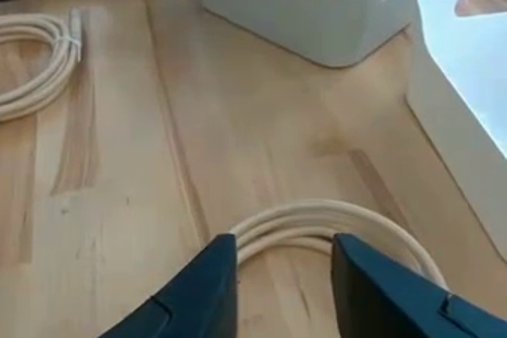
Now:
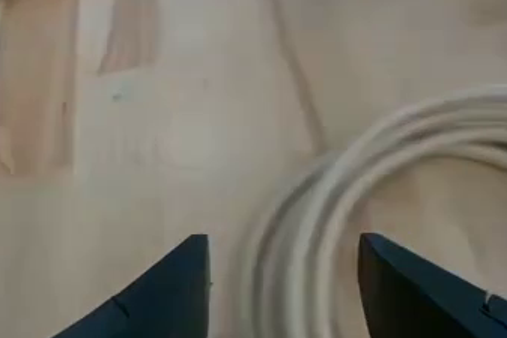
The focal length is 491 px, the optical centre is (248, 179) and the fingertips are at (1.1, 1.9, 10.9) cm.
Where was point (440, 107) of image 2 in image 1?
[286, 211]
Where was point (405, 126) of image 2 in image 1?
[263, 223]
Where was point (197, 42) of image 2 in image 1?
[124, 171]
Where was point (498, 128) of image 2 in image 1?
[320, 226]
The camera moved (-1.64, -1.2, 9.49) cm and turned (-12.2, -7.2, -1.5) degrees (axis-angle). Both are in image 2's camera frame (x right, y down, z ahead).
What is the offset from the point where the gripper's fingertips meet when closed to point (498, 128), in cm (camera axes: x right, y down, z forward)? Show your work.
In image 1: (320, 226)
Lens distortion: small
Without the rotation = (320, 226) rotated by (12.2, 7.2, 1.5) degrees = (385, 124)
Shift in x = 385 - 498 = -113 px
Pixels from centre = 385 - 248 = 137 px
Depth = (focal length * move right - pixels from centre * move ahead) / shift = (491 * (-1.64) - 137 * 9.49) / (-113) = (-805.24 - 1300.13) / (-113) = -2105.37 / (-113) = 18.6 cm
Right of the camera = (x - centre x) * depth / focal length = (498 - 248) * 18.6 / 491 = 9.5 cm
Down from the camera = (y - centre y) * depth / focal length = (128 - 179) * 18.6 / 491 = -1.9 cm
From the fingertips = (right, down, depth) - fingertips = (9.5, -1.9, 18.6) - (1.1, 1.9, 10.9) = (8.4, -3.8, 7.7) cm
Between the fingers? no
